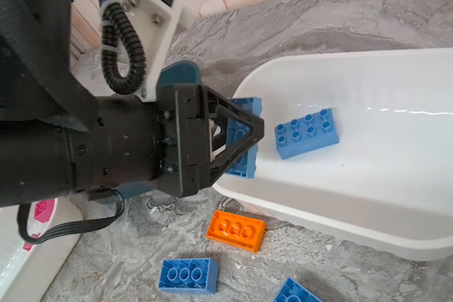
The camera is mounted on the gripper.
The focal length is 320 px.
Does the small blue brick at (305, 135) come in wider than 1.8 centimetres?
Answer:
yes
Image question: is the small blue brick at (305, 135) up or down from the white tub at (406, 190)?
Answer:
up
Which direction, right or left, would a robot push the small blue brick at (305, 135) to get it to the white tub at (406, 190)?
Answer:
right
